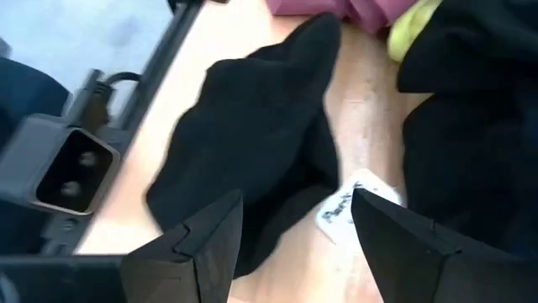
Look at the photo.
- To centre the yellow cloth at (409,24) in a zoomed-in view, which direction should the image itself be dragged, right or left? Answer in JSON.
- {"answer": "left"}
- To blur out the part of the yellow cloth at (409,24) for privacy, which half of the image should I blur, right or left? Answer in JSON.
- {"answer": "right"}
